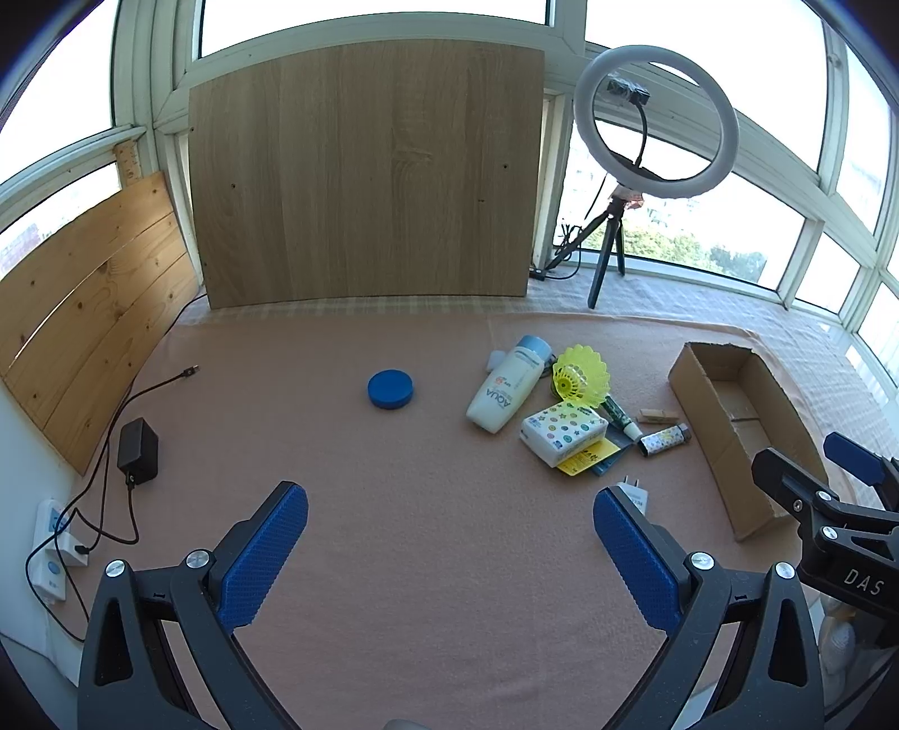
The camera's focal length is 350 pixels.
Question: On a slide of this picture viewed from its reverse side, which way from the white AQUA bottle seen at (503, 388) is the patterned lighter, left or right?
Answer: Left.

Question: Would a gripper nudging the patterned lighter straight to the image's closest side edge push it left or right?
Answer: Right.

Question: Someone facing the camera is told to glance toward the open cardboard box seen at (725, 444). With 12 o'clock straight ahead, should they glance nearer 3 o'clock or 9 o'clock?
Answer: 9 o'clock.

